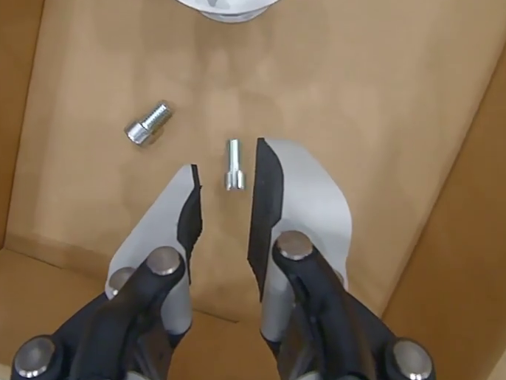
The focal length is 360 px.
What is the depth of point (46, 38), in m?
0.16
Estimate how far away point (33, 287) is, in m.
0.17
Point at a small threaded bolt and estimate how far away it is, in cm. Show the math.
Location: (142, 133)
Endpoints: (131, 139), (172, 109)
Size in the image = sqrt((172 - 131)^2 + (139 - 109)^2) = 51 px
True size ≈ 2.3 cm
Distance = focal length * true size / size in the image = 360 * 2.3 / 51 = 16.2 cm
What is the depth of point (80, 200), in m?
0.18
